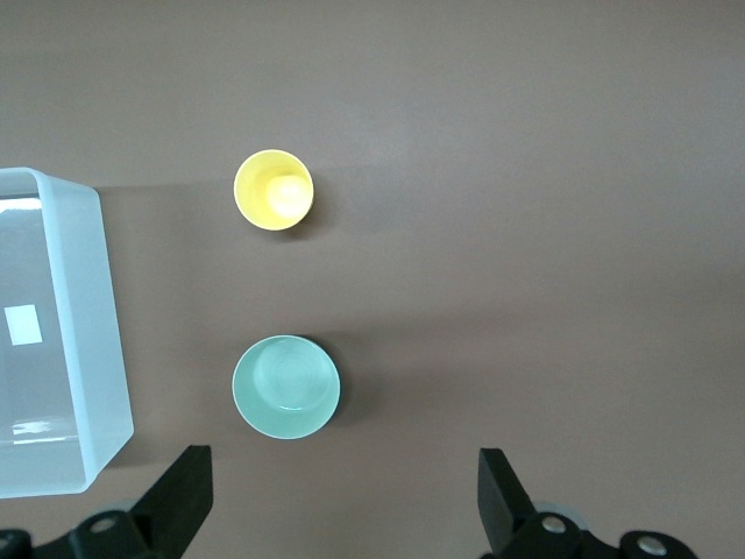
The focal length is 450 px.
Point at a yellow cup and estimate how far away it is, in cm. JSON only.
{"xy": [272, 189], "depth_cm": 50.8}
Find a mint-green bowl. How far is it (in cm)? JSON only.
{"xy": [285, 377], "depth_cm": 54.7}
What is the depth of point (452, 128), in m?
0.502
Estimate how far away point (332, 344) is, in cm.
54.5
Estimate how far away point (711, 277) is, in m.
0.533
